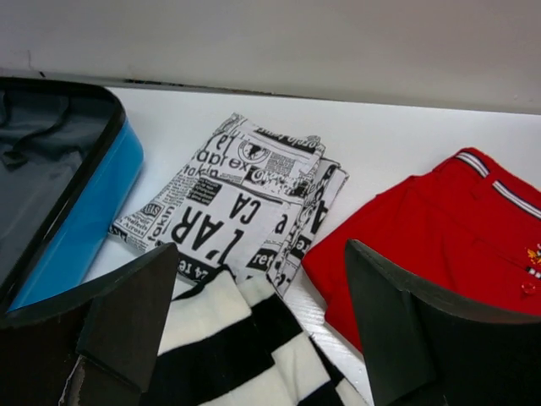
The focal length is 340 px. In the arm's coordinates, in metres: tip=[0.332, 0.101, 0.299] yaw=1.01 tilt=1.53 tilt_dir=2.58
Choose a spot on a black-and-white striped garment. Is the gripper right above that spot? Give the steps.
Black-and-white striped garment: at (235, 348)
Going straight down, the gripper lands at: (292, 366)
Error right in the picture ≈ -0.056 m
Error up in the picture ≈ 0.017 m
Picture right, in the arm's axes = (cos(yaw), sin(yaw)) = (cos(1.01), sin(1.01)) = (0.532, 0.847)
Picture up, in the arm's axes = (-sin(yaw), cos(yaw)) = (-0.847, 0.532)
Move = error right · picture right + error up · picture up = -0.056 · (0.532, 0.847) + 0.017 · (-0.847, 0.532) = (-0.044, -0.038) m
New position = tip + move = (0.332, 0.101) + (-0.044, -0.038) = (0.288, 0.063) m
Distance to move = √((-0.044)² + (-0.038)²) = 0.058 m
Lined up (within 0.02 m)? 0.058 ≥ 0.02, so no
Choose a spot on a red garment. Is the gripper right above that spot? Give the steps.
Red garment: at (459, 224)
Going straight down, the gripper lands at: (292, 366)
Error right in the picture ≈ 0.204 m
Error up in the picture ≈ 0.145 m
Picture right, in the arm's axes = (cos(yaw), sin(yaw)) = (cos(1.01), sin(1.01)) = (0.532, 0.847)
Picture up, in the arm's axes = (-sin(yaw), cos(yaw)) = (-0.847, 0.532)
Move = error right · picture right + error up · picture up = 0.204 · (0.532, 0.847) + 0.145 · (-0.847, 0.532) = (-0.014, 0.250) m
New position = tip + move = (0.332, 0.101) + (-0.014, 0.250) = (0.318, 0.351) m
Distance to move = √((-0.014)² + 0.250²) = 0.250 m
Lined up (within 0.02 m)? 0.250 ≥ 0.02, so no
